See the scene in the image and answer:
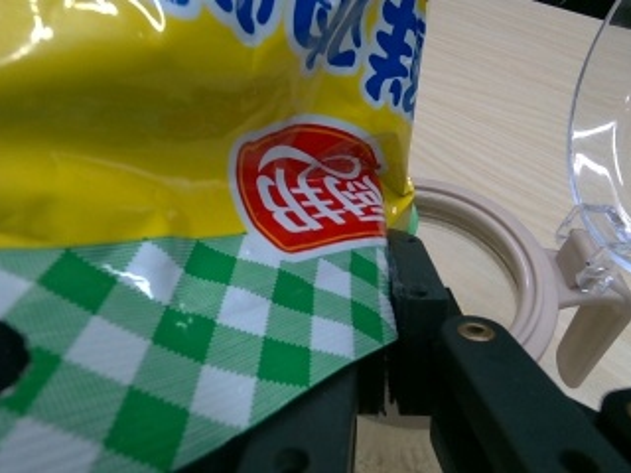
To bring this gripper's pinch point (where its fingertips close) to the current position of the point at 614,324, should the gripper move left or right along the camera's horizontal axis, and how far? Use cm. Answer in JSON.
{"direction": "right", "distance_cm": 7.7}

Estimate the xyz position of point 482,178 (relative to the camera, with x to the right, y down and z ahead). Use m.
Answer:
(0.113, -0.039, 0.284)

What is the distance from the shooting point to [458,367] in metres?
0.063

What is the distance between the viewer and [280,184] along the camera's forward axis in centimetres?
9.3

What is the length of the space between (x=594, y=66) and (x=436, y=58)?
0.327m

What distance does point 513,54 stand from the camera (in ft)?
1.338

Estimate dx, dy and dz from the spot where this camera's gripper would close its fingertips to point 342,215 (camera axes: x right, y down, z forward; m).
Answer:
(-0.009, -0.011, -0.018)

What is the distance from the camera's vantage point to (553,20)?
0.458 metres

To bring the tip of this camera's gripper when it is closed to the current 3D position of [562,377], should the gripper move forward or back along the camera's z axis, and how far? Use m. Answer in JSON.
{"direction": "forward", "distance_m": 0.054}

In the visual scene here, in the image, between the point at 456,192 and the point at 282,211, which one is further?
the point at 456,192

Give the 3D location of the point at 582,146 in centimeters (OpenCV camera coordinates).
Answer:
(7.3, -2.5, 11.3)

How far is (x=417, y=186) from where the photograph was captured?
0.139m

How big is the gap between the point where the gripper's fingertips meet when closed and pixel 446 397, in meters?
0.047

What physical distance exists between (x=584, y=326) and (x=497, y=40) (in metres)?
0.383

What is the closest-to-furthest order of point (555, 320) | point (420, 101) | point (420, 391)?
point (420, 391) → point (555, 320) → point (420, 101)

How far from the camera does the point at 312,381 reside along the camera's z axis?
6.0cm

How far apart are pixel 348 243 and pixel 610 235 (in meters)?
0.072

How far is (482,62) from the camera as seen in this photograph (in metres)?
0.398

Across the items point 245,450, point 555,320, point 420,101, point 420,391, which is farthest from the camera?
point 420,101

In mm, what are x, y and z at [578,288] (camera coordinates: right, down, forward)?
(72, 14, 113)

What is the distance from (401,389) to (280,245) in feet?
0.109

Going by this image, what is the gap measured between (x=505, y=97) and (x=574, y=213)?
27.8 centimetres

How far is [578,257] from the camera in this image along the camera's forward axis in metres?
0.111

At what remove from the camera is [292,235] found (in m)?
0.082

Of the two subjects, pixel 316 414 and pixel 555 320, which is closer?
pixel 316 414

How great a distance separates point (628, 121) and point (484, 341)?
0.086m
